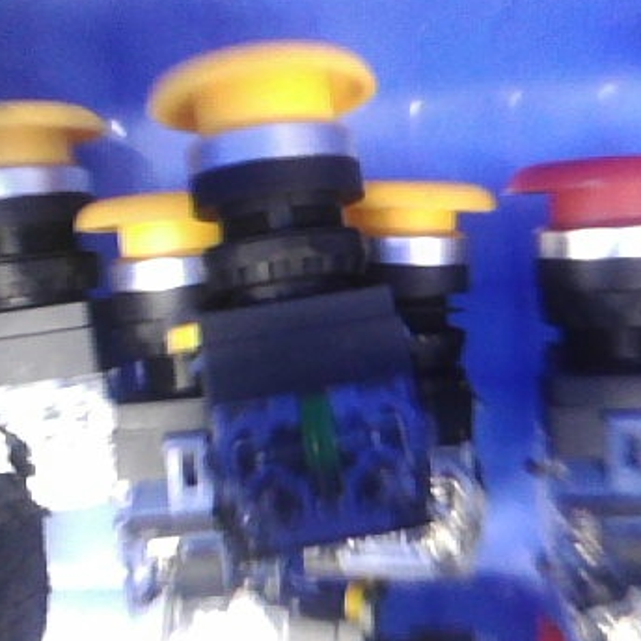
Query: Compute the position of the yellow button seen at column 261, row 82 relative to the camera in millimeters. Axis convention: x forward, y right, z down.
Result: (140, -14, -36)
